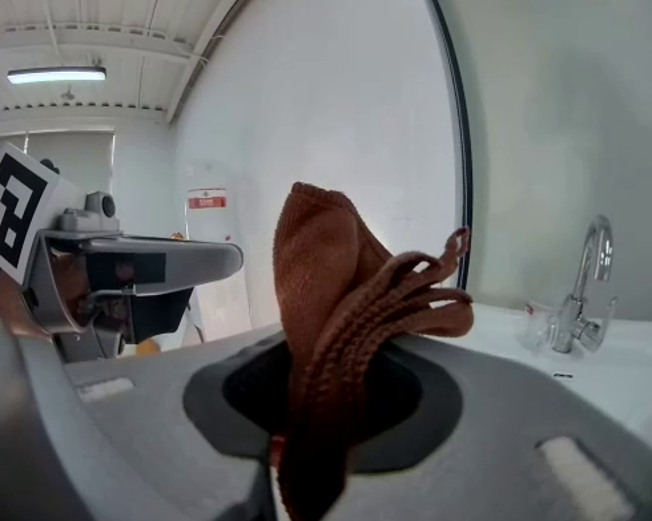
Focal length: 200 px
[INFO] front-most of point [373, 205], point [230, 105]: point [373, 205]
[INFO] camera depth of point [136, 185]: 232.0 cm
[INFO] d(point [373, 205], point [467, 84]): 49.1 cm
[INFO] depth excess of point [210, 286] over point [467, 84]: 59.5 cm
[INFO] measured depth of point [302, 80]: 59.8 cm
